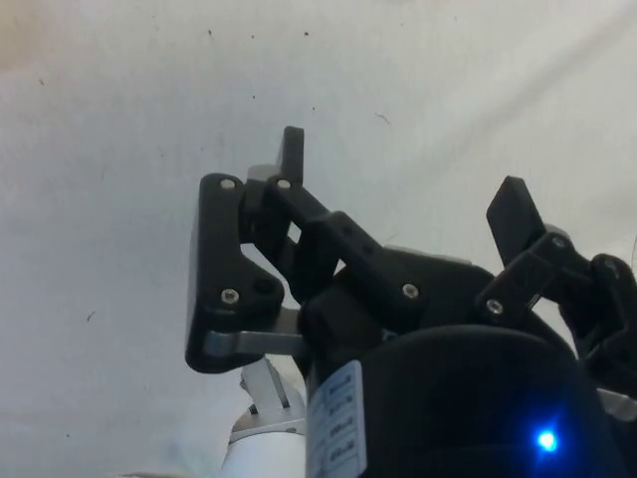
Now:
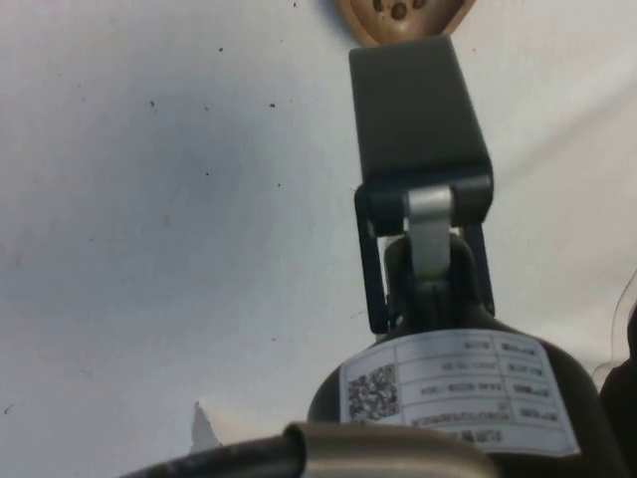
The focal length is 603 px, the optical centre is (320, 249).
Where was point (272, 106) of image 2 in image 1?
[306, 34]
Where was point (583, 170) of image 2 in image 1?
[588, 99]
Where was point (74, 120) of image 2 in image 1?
[149, 46]
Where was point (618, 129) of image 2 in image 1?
[616, 59]
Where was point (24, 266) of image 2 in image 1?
[108, 177]
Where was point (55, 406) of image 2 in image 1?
[129, 315]
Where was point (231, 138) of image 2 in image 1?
[273, 63]
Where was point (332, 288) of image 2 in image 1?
[364, 211]
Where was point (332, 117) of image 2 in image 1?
[357, 44]
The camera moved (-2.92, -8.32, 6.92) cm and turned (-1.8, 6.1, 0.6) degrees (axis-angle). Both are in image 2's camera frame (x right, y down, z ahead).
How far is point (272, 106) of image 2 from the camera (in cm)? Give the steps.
In image 1: (306, 34)
Lens distortion: small
Corrected for the turn = (306, 34) rotated by (1.8, -6.1, -0.6) degrees = (238, 11)
Disparity in y = 11 − 106 = -95 px
Pixels from centre = 11 − 249 = -238 px
Depth = (focal length × move down − pixels from centre × move ahead) ÷ disparity = (603 × (-8.32) − (-238) × 6.92) ÷ (-95) = (-5016.96 − (-1646.96)) ÷ (-95) = -3370 ÷ (-95) = 35.5 cm
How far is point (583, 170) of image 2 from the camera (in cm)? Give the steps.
In image 1: (588, 99)
Lens distortion: small
Corrected for the turn = (588, 99) rotated by (1.8, -6.1, -0.6) degrees = (515, 83)
Disparity in y = 83 − 170 = -87 px
Pixels from centre = 83 − 249 = -166 px
Depth = (focal length × move down − pixels from centre × move ahead) ÷ disparity = (603 × (-8.32) − (-166) × 6.92) ÷ (-87) = (-5016.96 − (-1148.72)) ÷ (-87) = -3868.24 ÷ (-87) = 44.5 cm
